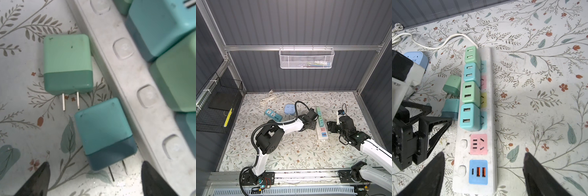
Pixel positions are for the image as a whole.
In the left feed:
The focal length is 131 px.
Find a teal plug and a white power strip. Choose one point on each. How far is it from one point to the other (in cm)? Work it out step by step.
Teal plug: at (105, 133), depth ≈ 10.4 cm
White power strip: at (130, 74), depth ≈ 10.8 cm
Difference across the image ≈ 4.9 cm
Depth difference = 10.8 − 10.4 = 0.4 cm
Total distance = √(difference across the image² + depth difference²) = √(4.9² + 0.4²) = 4.9 cm
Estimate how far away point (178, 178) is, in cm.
10.1
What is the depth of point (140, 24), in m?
0.094
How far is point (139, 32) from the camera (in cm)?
9.8
